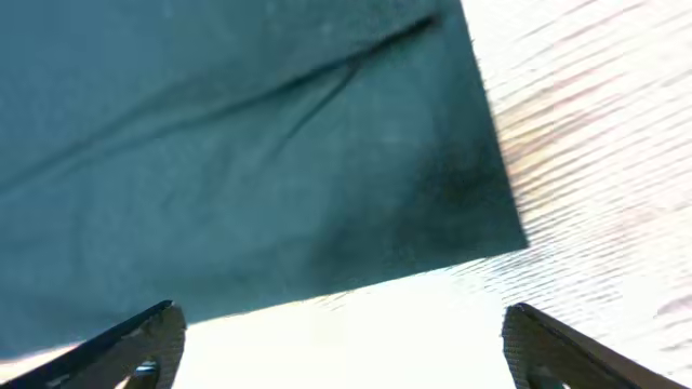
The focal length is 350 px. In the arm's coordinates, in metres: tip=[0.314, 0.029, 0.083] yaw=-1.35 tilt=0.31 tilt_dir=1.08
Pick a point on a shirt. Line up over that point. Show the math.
Shirt: pixel (239, 141)
Where the gripper would land: (385, 222)
Offset right in the picture ≈ -0.082 m
Offset up in the picture ≈ 0.040 m
Picture right, in the arm's axes = (cos(yaw), sin(yaw)) = (cos(-1.35), sin(-1.35)) = (0.219, -0.976)
Picture up, in the arm's axes = (-sin(yaw), cos(yaw)) = (0.976, 0.219)
Move = offset right × picture right + offset up × picture up = -0.082 × (0.219, -0.976) + 0.040 × (0.976, 0.219) = (0.021, 0.089) m
Goal = tip + move = (0.314, 0.029) + (0.021, 0.089) = (0.335, 0.118) m
Length of the move = √(0.021² + 0.089²) = 0.091 m
Already lined up (within 0.02 m)? 0.091 ≥ 0.02, so no
